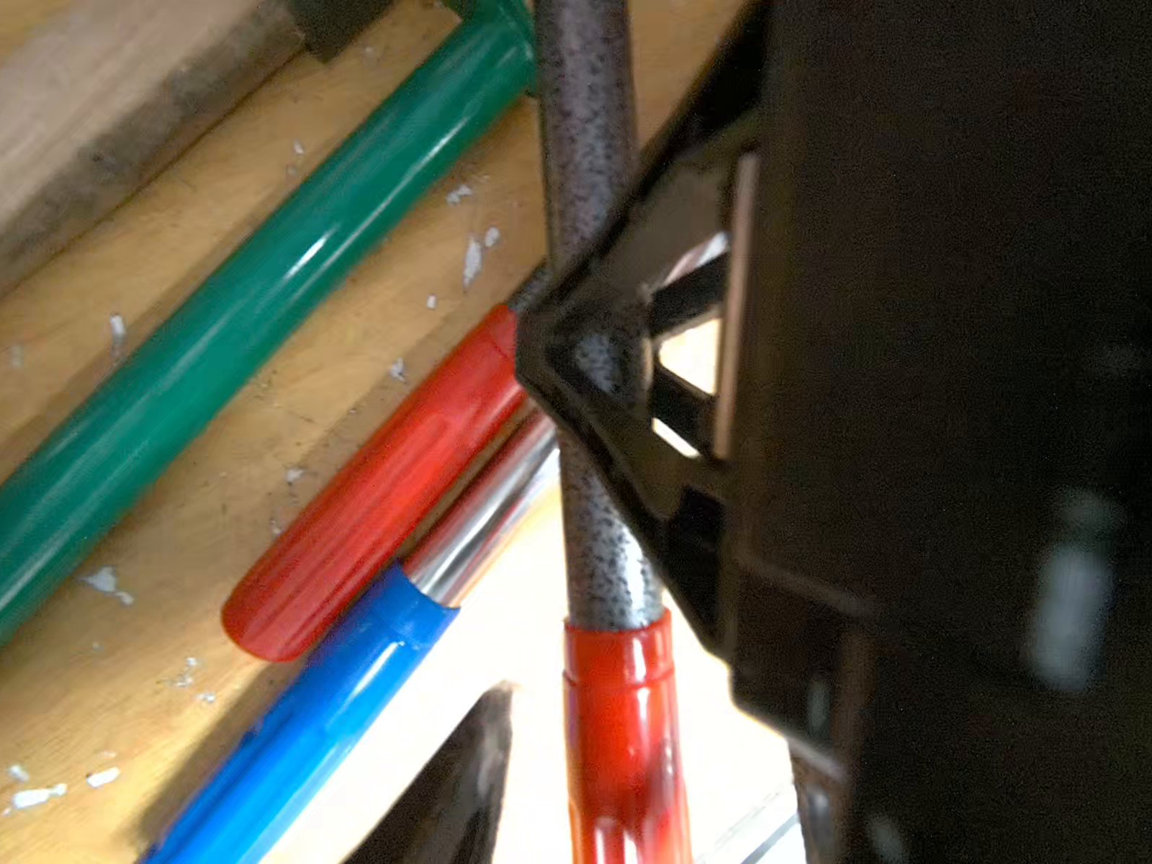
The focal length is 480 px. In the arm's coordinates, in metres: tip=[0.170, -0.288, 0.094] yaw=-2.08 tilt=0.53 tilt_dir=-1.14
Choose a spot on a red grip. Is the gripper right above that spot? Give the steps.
Red grip: pixel (630, 814)
Spot straight below the gripper: (634, 708)
Gap right in the picture ≈ -0.002 m
Gap up in the picture ≈ -0.016 m
Picture right, in the arm's axes = (cos(yaw), sin(yaw)) = (cos(-2.08), sin(-2.08)) = (-0.487, -0.873)
Picture up, in the arm's axes = (-sin(yaw), cos(yaw)) = (0.873, -0.487)
Move = gap right * picture right + gap up * picture up = -0.002 * (-0.487, -0.873) + (-0.016) * (0.873, -0.487) = (-0.013, 0.010) m
Goal = tip + move = (0.170, -0.288) + (-0.013, 0.010) = (0.157, -0.278) m
Distance to move = sqrt((-0.013)^2 + 0.010^2) = 0.016 m
Lined up (within 0.02 m)? 0.016 < 0.02, so yes
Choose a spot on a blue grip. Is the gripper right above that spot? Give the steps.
Blue grip: pixel (294, 748)
Spot straight below the gripper: (634, 708)
Gap right in the picture ≈ -0.077 m
Gap up in the picture ≈ -0.032 m
Picture right, in the arm's axes = (cos(yaw), sin(yaw)) = (cos(-2.08), sin(-2.08)) = (-0.487, -0.873)
Picture up, in the arm's axes = (-sin(yaw), cos(yaw)) = (0.873, -0.487)
Move = gap right * picture right + gap up * picture up = -0.077 * (-0.487, -0.873) + (-0.032) * (0.873, -0.487) = (0.010, 0.083) m
Goal = tip + move = (0.170, -0.288) + (0.010, 0.083) = (0.180, -0.205) m
Distance to move = sqrt(0.010^2 + 0.083^2) = 0.084 m
Lined up (within 0.02 m)? 0.084 >= 0.02, so no
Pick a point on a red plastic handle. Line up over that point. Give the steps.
Red plastic handle: pixel (313, 571)
Spot straight below the gripper: (634, 708)
Gap right in the picture ≈ -0.070 m
Gap up in the picture ≈ 0.015 m
Picture right, in the arm's axes = (cos(yaw), sin(yaw)) = (cos(-2.08), sin(-2.08)) = (-0.487, -0.873)
Picture up, in the arm's axes = (-sin(yaw), cos(yaw)) = (0.873, -0.487)
Move = gap right * picture right + gap up * picture up = -0.070 * (-0.487, -0.873) + 0.015 * (0.873, -0.487) = (0.047, 0.054) m
Goal = tip + move = (0.170, -0.288) + (0.047, 0.054) = (0.217, -0.234) m
Distance to move = sqrt(0.047^2 + 0.054^2) = 0.072 m
Lined up before the move (within 0.02 m)? 0.072 >= 0.02, so no
